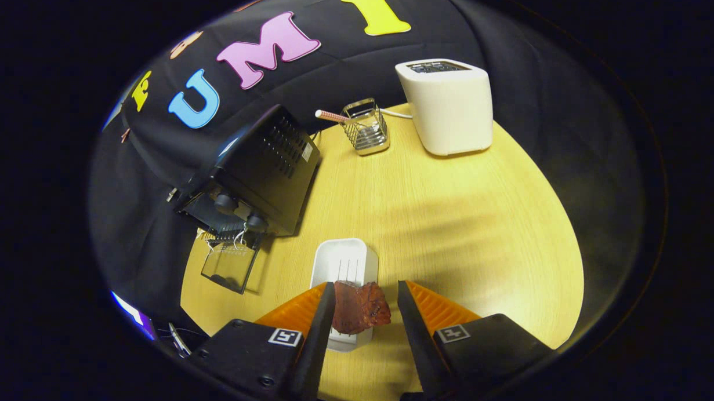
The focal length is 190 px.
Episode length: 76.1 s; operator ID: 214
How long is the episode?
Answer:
The episode is 76.1 s long.
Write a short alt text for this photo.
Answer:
A gripper holds a reddish-brown item above a light wooden table with kitchen appliances on it.
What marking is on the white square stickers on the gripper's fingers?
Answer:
A black-and-white square code pattern
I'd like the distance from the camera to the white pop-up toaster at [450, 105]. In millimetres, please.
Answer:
200 mm
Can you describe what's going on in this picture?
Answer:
Seen through a wide-angle lens, a gripper with black and orange fingers holds a brownish object by a white tray, with appliances and wire baskets on the table and colorful letters on a black cloth behind.
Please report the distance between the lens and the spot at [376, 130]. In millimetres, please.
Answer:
379 mm
